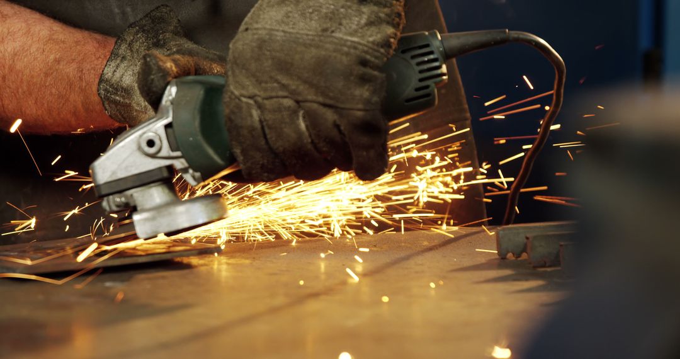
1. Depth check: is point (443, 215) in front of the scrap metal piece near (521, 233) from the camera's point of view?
nope
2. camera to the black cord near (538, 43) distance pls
~26.0 inches
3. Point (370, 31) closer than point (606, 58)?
yep
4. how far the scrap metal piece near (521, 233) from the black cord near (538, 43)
~6.1 inches
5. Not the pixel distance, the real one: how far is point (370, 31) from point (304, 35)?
~1.7 inches
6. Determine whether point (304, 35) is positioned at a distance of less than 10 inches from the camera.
nope
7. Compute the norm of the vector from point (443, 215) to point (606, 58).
~9.4 inches
